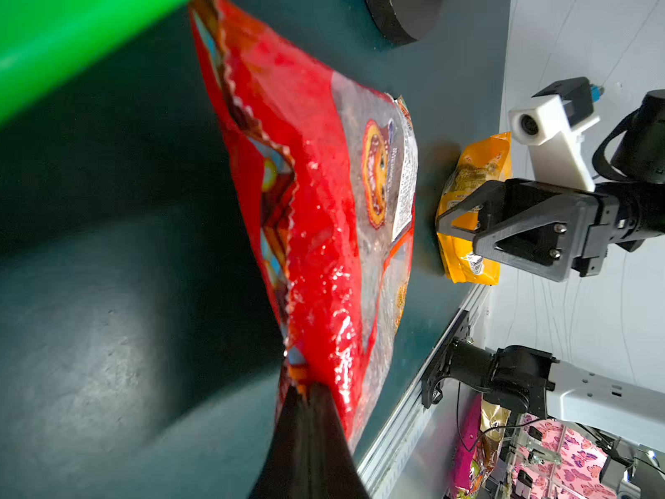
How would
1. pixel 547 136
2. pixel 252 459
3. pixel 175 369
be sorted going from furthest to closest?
pixel 547 136 > pixel 252 459 > pixel 175 369

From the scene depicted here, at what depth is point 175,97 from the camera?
4.78 inches

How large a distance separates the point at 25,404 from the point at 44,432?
0.051ft

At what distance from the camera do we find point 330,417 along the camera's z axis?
75 mm

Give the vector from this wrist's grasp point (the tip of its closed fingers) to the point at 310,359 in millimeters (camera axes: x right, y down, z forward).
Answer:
(1, -20, -17)

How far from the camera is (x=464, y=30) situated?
1.146 feet

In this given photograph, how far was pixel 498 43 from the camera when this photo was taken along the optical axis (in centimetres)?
45.9

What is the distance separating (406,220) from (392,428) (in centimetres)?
35.2

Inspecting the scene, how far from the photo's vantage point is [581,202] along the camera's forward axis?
0.784 feet

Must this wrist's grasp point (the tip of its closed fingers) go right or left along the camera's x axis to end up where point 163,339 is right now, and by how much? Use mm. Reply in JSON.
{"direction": "left", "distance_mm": 80}

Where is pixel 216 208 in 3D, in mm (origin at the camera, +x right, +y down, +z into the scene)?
(-64, -21, 147)

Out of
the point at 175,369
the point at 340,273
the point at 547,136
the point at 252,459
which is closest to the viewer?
the point at 340,273

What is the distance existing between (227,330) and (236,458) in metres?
0.093

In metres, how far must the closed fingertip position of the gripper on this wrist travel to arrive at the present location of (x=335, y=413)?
0.026

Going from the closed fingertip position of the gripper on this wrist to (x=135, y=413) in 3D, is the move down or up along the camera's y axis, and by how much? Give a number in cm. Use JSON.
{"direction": "down", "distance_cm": 2.9}

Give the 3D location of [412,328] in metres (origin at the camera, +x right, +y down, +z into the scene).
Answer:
(0.107, 0.101, 0.392)

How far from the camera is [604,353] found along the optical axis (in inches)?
26.30

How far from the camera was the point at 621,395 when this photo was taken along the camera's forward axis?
405 mm

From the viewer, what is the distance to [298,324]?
0.255 feet

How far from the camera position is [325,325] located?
7.7 centimetres

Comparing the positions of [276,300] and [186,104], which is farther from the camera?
[186,104]

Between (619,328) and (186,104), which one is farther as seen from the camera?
(619,328)

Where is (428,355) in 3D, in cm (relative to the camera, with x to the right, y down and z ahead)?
(15.0, 15.8, 46.2)

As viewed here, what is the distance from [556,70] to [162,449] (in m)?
0.729

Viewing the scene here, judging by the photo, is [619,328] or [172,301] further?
[619,328]

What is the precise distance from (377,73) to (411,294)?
0.241 meters

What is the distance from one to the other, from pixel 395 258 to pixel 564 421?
0.467 m
